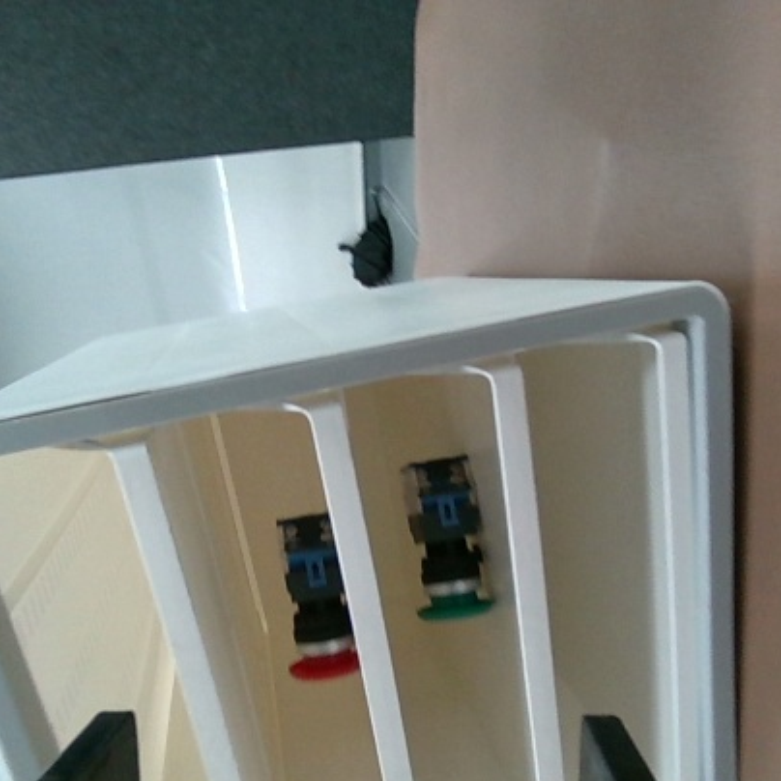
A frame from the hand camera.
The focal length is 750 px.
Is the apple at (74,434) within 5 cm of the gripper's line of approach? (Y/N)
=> I don't see the apple anywhere in the frame.
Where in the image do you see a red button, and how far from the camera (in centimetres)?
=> (318,604), 35.0 cm
